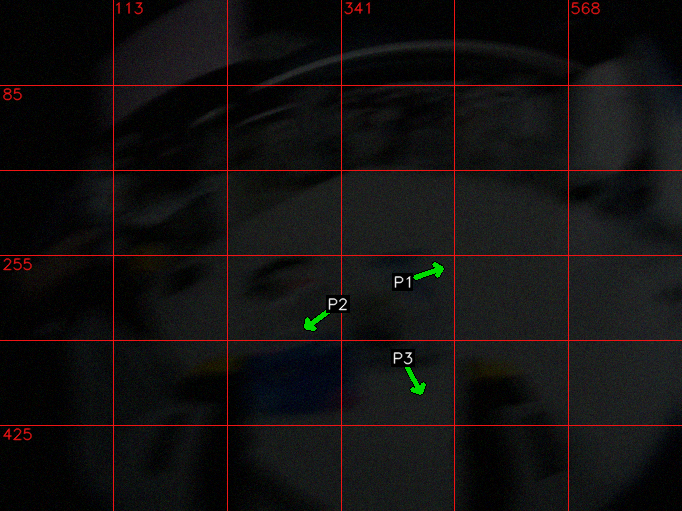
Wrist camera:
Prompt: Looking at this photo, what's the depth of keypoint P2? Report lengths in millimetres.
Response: 307 millimeters

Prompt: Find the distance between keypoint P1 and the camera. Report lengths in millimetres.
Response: 390 millimeters

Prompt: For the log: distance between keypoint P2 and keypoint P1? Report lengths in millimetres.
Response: 256 millimeters

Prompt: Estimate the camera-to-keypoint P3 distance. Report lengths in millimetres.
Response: 211 millimeters

